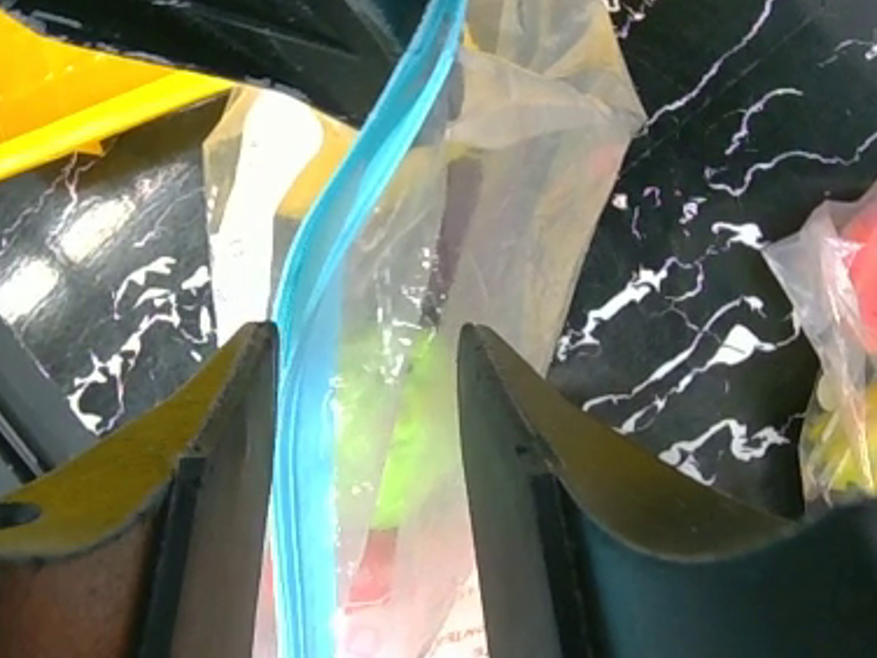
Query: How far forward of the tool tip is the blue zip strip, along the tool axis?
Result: 0.4 inches.
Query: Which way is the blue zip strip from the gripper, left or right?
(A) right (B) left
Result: B
